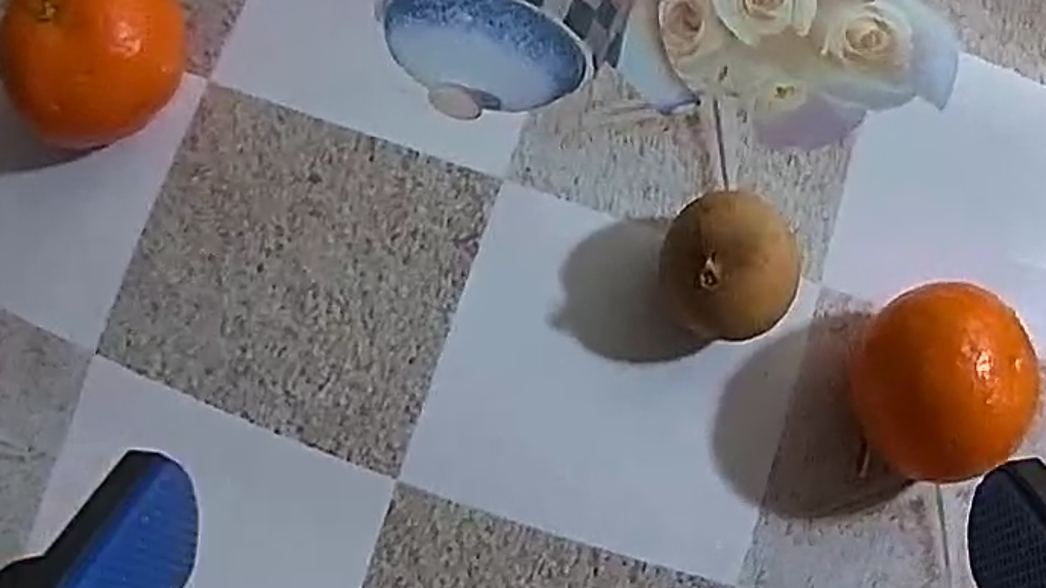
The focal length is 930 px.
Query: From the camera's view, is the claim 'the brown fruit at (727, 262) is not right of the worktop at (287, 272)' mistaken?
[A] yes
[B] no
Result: A
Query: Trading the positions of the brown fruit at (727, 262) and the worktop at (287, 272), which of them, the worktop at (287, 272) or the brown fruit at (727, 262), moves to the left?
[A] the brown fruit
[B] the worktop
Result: A
